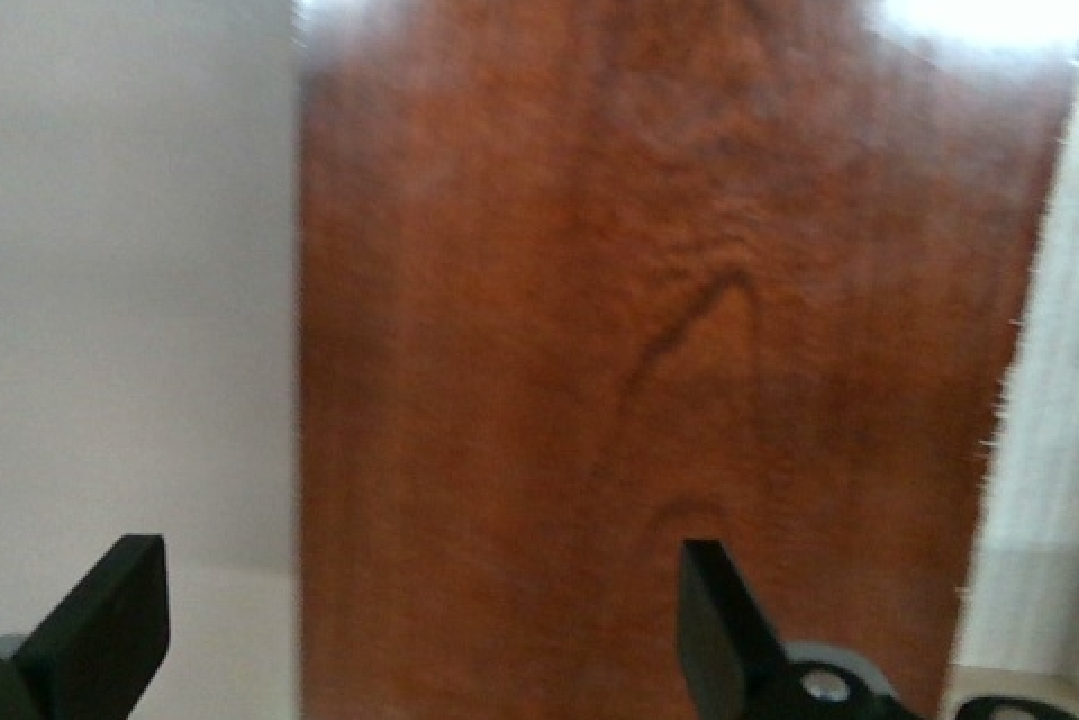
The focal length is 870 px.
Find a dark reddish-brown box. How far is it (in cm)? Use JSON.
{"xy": [671, 313], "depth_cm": 30.9}
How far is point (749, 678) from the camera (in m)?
0.114
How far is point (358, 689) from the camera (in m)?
0.363
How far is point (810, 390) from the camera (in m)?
0.310
